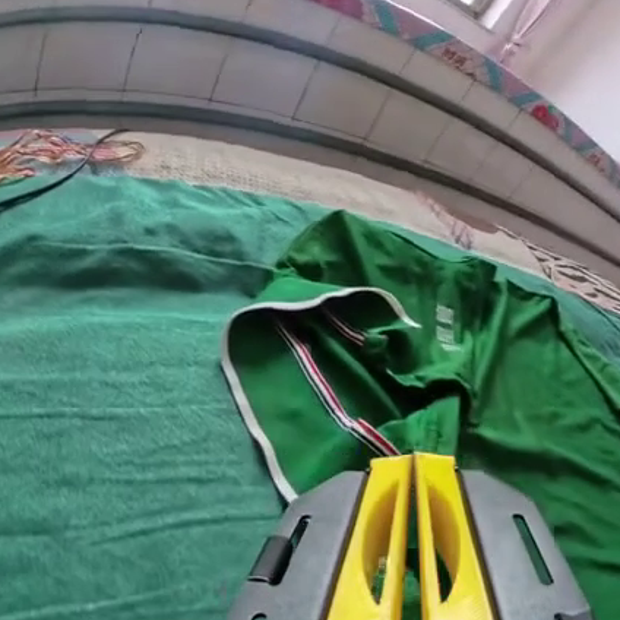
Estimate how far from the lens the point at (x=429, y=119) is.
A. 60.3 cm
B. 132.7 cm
B
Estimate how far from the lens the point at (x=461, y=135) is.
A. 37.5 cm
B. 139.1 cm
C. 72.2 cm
B
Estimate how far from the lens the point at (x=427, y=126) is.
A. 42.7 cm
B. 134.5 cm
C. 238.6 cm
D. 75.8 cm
B
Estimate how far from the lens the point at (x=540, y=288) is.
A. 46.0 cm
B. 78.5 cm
B
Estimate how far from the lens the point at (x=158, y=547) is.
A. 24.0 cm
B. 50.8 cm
A
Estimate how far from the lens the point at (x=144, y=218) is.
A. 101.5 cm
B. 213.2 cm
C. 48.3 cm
C
